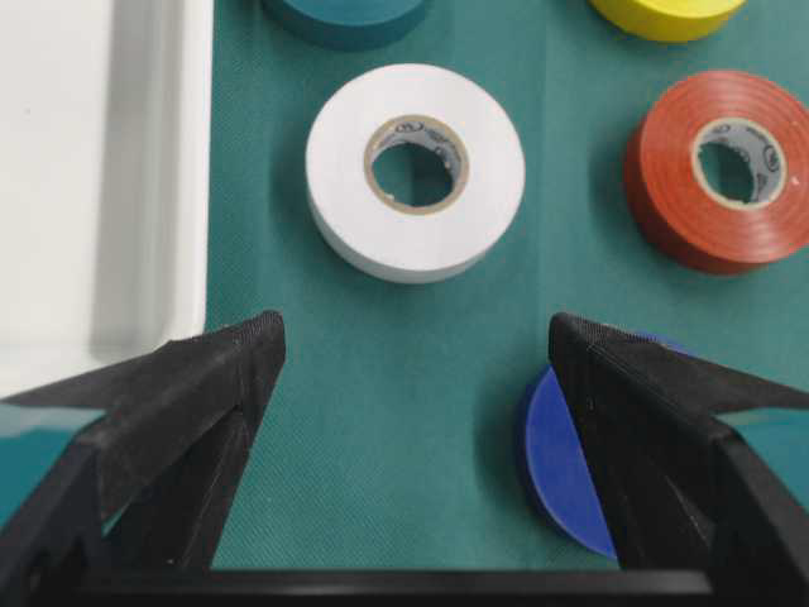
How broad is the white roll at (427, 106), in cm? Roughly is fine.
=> 7 cm, roughly.
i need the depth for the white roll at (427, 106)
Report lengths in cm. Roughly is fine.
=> Roughly 28 cm from the viewpoint.
